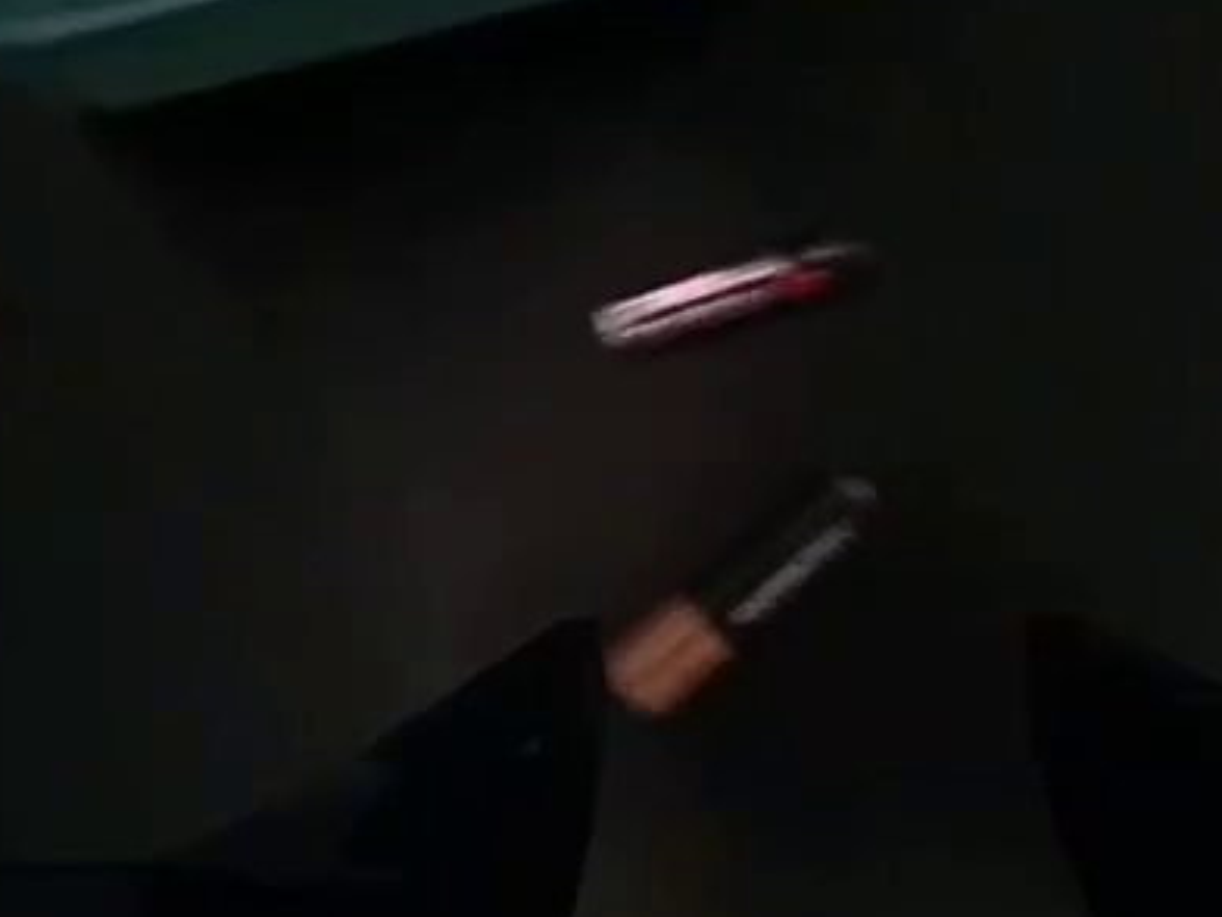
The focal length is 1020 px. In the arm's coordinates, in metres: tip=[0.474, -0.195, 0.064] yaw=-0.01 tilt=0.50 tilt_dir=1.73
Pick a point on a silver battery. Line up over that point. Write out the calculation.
Silver battery: pixel (718, 297)
Spot straight below the gripper: (809, 641)
Offset right in the picture ~ -0.016 m
Offset up in the picture ~ 0.059 m
Picture right, in the arm's axes = (cos(yaw), sin(yaw)) = (cos(-0.01), sin(-0.01)) = (1.000, -0.010)
Picture up, in the arm's axes = (-sin(yaw), cos(yaw)) = (0.010, 1.000)
Move = offset right * picture right + offset up * picture up = -0.016 * (1.000, -0.010) + 0.059 * (0.010, 1.000) = (-0.015, 0.059) m
New position = tip + move = (0.474, -0.195) + (-0.015, 0.059) = (0.459, -0.136) m
Distance to move = sqrt((-0.015)**2 + 0.059**2) = 0.061 m
Lined up before moving (within 0.02 m)? 0.061 >= 0.02, so no
